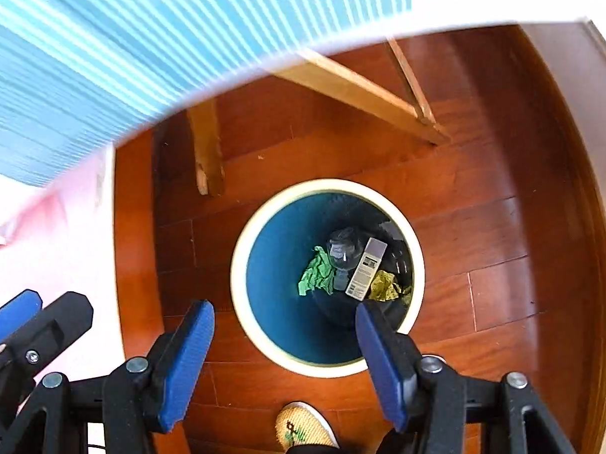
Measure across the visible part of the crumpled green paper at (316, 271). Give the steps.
Physical span ≈ 5.8 cm
Endpoints: (303, 271), (334, 271)
Span in the image = 334 - 303 = 31 px
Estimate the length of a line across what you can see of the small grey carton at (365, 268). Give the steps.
Physical span ≈ 11.6 cm
Endpoints: (353, 297), (379, 240)
Span in the image = √((379 - 353)² + (297 - 240)²) = 63 px
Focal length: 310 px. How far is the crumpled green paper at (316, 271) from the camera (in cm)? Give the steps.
Distance = focal length × physical span / span in the image = 310 × 5.8 / 31 = 58.0 cm
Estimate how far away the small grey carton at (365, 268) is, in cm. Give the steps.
Distance = focal length × physical span / span in the image = 310 × 11.6 / 63 = 57.1 cm
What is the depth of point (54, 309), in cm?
9.2
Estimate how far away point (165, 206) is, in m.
0.781
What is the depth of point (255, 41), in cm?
8.9
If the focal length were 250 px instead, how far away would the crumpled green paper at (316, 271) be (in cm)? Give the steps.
Distance = focal length × physical span / span in the image = 250 × 5.8 / 31 = 46.8 cm
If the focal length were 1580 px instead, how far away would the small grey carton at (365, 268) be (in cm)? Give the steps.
Distance = focal length × physical span / span in the image = 1580 × 11.6 / 63 = 290.9 cm
